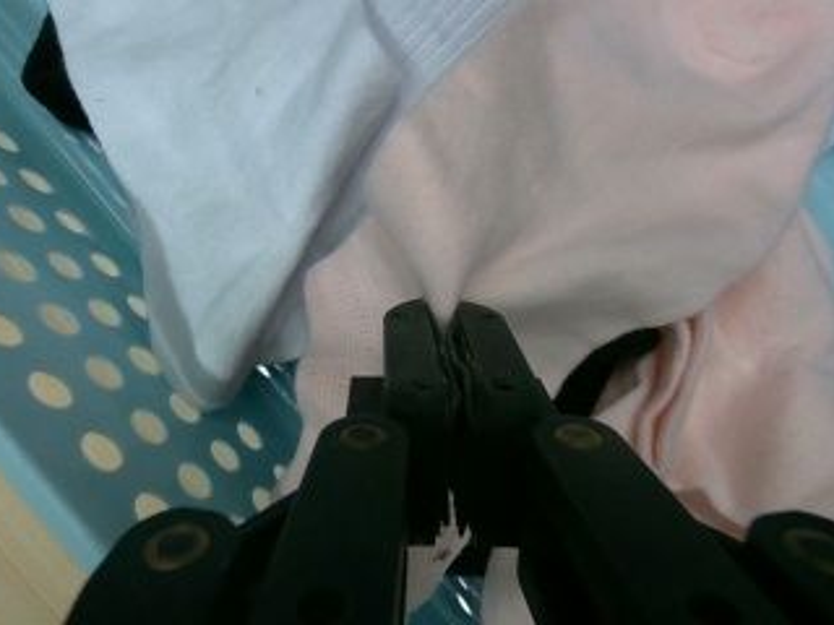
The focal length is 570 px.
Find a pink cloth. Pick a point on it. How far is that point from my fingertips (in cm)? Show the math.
Where the fingertips would meet: pixel (434, 345), depth ≈ 11.2 cm
Pink cloth: pixel (587, 175), depth ≈ 10.4 cm
Forward = object depth - fingertip depth = 10.4 - 11.2 = -0.8 cm
Right of the fingertips ≈ 2.7 cm
Down from the fingertips ≈ -3.2 cm
Total distance = sqrt(forward^2 + right^2 + down^2) = sqrt((-0.8)^2 + 2.7^2 + (-3.2)^2) = 4.3 cm
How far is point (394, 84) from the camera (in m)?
0.124
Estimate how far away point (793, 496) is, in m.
0.112
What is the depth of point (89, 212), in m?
0.163
